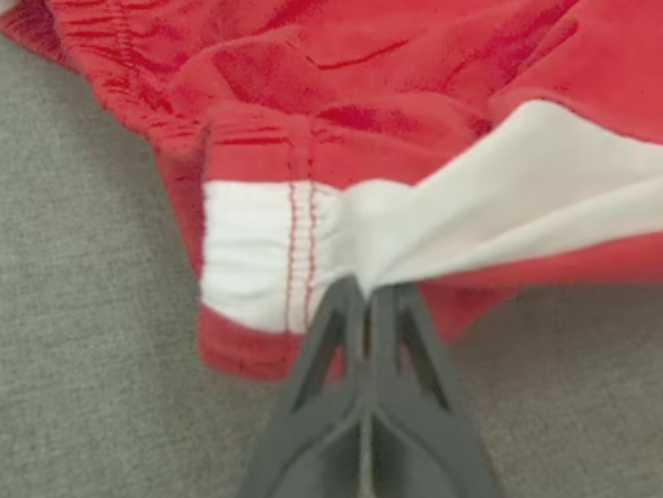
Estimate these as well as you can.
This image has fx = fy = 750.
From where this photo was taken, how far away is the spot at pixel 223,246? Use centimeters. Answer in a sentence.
From the lens, the spot at pixel 223,246 is about 12.9 centimeters away.
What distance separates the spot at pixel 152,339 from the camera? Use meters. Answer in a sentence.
In this image, the depth of the spot at pixel 152,339 is roughly 0.156 meters.
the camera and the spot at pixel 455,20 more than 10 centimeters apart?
yes
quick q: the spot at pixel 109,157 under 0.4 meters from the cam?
yes
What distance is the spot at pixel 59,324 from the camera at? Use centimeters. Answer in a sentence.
The z-distance from the camera to the spot at pixel 59,324 is 15.5 centimeters.
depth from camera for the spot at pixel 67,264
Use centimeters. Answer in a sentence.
Measured from the camera, the spot at pixel 67,264 is 16.5 centimeters away.
